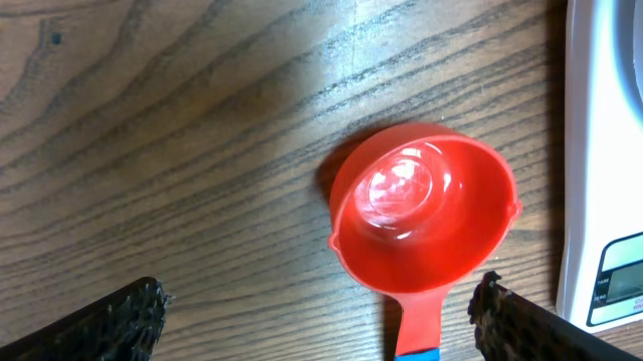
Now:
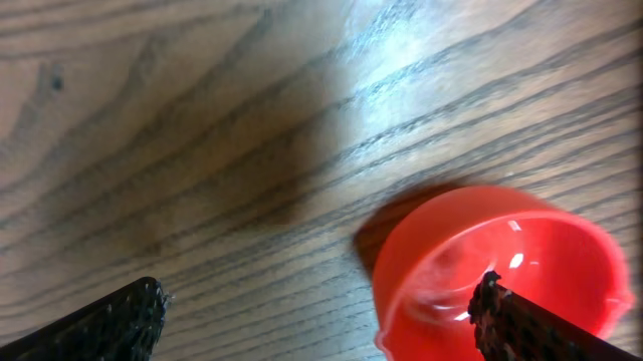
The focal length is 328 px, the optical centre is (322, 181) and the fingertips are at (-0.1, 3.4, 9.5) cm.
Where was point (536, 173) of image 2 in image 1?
[463, 117]
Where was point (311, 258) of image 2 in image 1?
[280, 190]
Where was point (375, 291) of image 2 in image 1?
[330, 210]
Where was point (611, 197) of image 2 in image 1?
[525, 136]
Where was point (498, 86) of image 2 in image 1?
[431, 43]
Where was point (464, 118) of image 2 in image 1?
[404, 70]
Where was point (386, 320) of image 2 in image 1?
[336, 224]
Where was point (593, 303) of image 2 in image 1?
[498, 212]
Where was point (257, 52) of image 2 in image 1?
[229, 12]
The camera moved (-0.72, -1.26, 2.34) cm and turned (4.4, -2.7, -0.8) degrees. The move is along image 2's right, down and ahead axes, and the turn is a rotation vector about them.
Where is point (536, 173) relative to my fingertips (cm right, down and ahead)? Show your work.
Match in image 1: (463, 117)
Lens distortion: small
Without the rotation = (463, 117) rotated by (-4.4, 2.7, 0.8) degrees = (481, 144)
Shift in x = 481 - 536 = -55 px
Pixels from centre = 481 - 322 = 159 px
Depth = (focal length * move right - pixels from centre * move ahead) / shift = (328 * (-0.72) - 159 * 2.34) / (-55) = (-236.16 - 372.06) / (-55) = -608.22 / (-55) = 11.1 cm
Right of the camera = (x - centre x) * depth / focal length = (536 - 322) * 11.1 / 328 = 7.2 cm
Down from the camera = (y - centre y) * depth / focal length = (173 - 181) * 11.1 / 328 = -0.3 cm
From the fingertips = (right, down, depth) - fingertips = (7.2, -0.3, 11.1) - (-0.1, 3.4, 9.5) = (7.3, -3.7, 1.6) cm
Between the fingers? no
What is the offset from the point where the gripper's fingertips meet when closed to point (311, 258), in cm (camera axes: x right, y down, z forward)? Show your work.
Match in image 1: (280, 190)
Lens distortion: small
Without the rotation = (280, 190) rotated by (-4.4, 2.7, 0.8) degrees = (295, 215)
Shift in y = 215 - 258 = -43 px
Pixels from centre = 215 - 181 = 34 px
Depth = (focal length * move down - pixels from centre * move ahead) / shift = (328 * (-1.26) - 34 * 2.34) / (-43) = (-413.28 - 79.56) / (-43) = -492.84 / (-43) = 11.5 cm
Right of the camera = (x - centre x) * depth / focal length = (311 - 322) * 11.5 / 328 = -0.4 cm
Down from the camera = (y - centre y) * depth / focal length = (258 - 181) * 11.5 / 328 = 2.7 cm
From the fingertips = (right, down, depth) - fingertips = (-0.4, 2.7, 11.5) - (-0.1, 3.4, 9.5) = (-0.3, -0.7, 2.0) cm
Between the fingers? no
